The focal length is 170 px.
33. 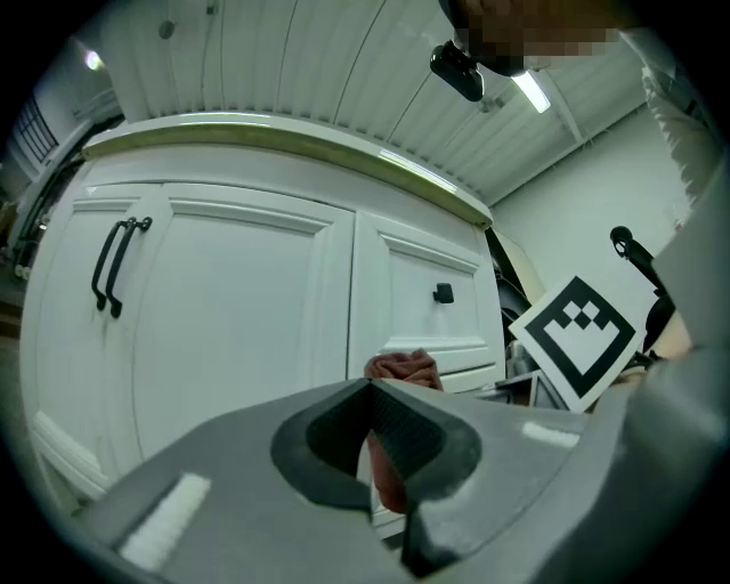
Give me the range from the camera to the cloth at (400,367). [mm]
149

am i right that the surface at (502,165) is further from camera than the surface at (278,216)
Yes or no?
yes

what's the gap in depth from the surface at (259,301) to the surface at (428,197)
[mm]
147

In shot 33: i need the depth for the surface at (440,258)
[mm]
274

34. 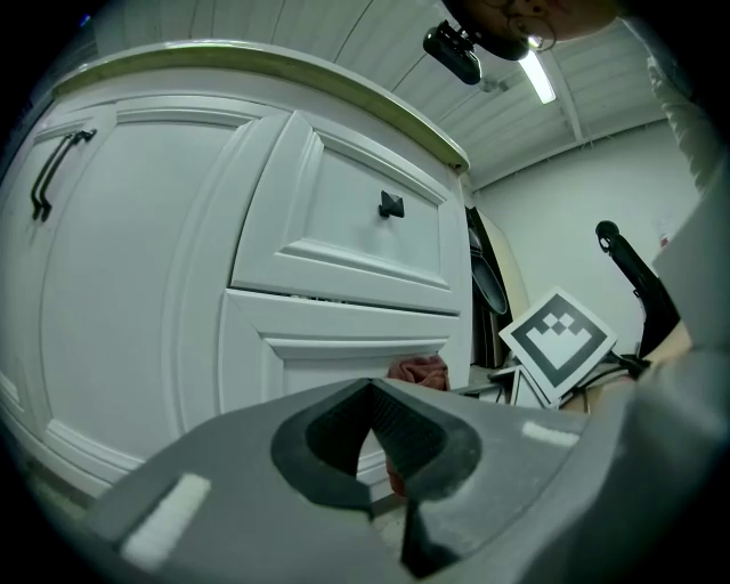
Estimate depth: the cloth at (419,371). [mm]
166

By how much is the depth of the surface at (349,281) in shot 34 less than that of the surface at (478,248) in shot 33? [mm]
185

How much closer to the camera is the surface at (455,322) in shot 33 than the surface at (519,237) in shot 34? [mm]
1530

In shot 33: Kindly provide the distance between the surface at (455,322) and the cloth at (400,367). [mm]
160

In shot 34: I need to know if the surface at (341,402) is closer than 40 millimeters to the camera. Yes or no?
no

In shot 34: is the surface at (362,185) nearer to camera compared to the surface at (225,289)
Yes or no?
no

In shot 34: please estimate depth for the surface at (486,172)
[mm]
2031

